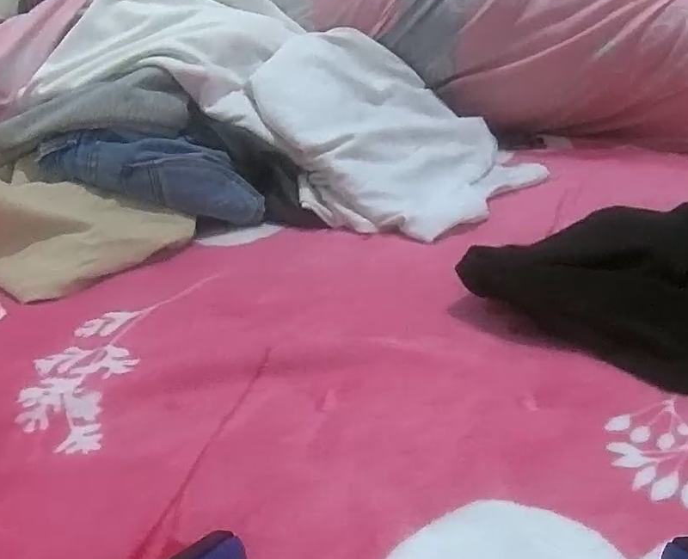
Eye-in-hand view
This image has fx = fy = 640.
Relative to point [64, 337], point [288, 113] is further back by 167 mm.
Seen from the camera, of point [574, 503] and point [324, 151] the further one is point [324, 151].
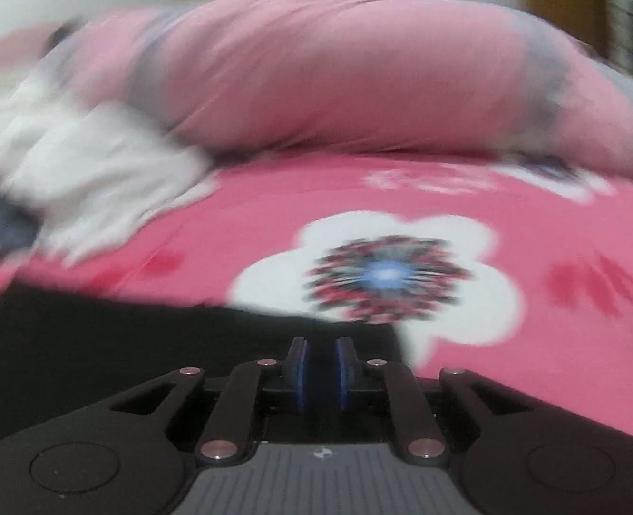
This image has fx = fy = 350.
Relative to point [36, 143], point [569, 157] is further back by 90 mm.
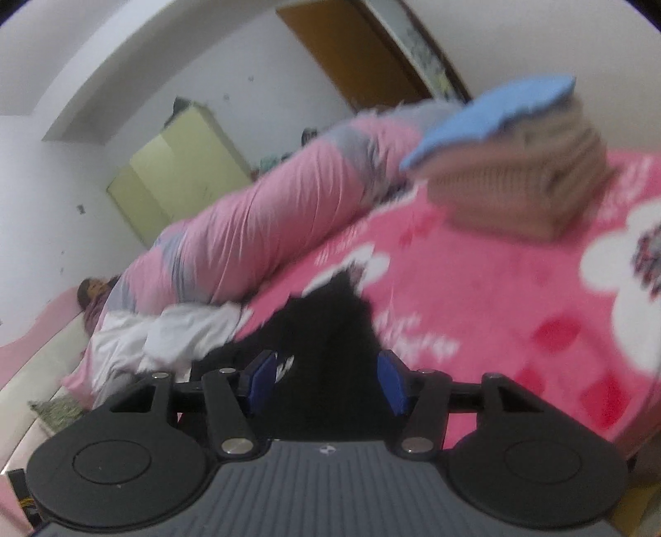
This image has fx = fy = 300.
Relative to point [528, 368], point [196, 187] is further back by 1947 mm.
